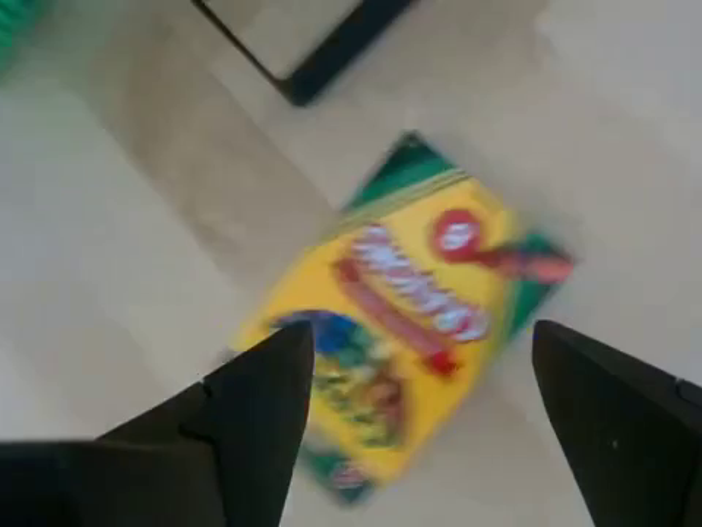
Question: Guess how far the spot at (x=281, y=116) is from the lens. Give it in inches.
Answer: 7.2 in

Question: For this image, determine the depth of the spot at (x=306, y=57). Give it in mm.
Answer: 180 mm

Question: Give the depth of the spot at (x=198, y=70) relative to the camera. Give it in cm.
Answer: 19.2 cm

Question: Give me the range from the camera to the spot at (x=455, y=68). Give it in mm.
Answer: 166 mm

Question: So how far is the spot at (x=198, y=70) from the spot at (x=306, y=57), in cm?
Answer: 4.5 cm

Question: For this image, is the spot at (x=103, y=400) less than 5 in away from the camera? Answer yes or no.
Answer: No

